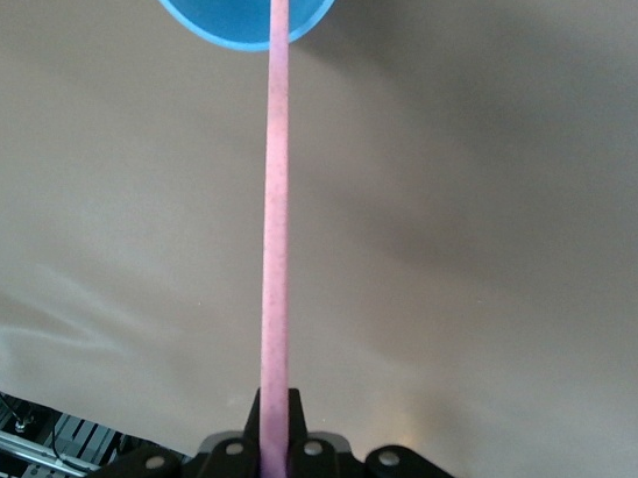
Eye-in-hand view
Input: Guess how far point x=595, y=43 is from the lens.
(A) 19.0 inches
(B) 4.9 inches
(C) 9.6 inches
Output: C
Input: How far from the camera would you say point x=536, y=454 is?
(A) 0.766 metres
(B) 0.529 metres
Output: B
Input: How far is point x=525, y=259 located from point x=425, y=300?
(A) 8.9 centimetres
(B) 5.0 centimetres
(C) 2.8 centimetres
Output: A
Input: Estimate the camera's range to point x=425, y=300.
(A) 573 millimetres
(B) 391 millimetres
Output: B
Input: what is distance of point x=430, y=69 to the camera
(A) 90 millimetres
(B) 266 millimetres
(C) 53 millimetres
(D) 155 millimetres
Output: B
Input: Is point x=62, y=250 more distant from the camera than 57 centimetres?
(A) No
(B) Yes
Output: A
